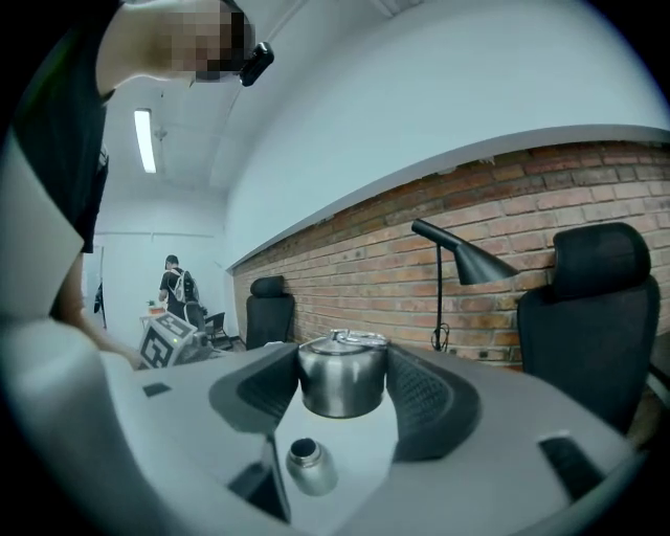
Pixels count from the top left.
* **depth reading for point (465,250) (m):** 0.332
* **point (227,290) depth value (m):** 2.840
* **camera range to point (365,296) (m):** 0.719
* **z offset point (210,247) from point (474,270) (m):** 2.434
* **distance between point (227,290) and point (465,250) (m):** 3.653
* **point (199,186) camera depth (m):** 2.556
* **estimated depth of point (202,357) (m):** 0.184
